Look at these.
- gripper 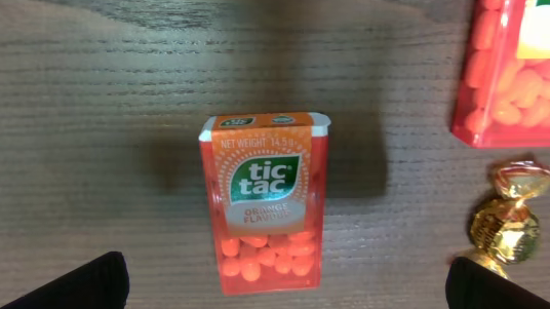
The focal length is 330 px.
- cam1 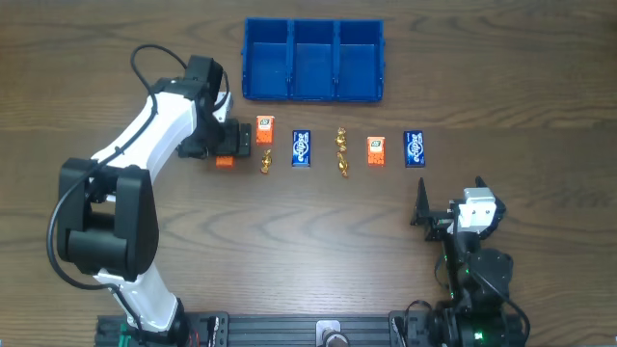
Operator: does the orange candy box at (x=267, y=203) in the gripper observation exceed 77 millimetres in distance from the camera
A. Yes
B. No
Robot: A
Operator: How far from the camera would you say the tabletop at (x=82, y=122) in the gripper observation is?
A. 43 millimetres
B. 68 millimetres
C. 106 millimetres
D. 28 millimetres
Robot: C
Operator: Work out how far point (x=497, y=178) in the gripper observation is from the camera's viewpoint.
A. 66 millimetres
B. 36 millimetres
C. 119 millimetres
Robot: C
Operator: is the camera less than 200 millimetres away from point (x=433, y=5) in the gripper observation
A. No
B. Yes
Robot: B
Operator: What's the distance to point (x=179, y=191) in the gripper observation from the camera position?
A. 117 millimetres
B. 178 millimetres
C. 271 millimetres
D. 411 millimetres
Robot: A
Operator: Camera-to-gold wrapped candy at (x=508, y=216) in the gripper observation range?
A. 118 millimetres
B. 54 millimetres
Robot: A
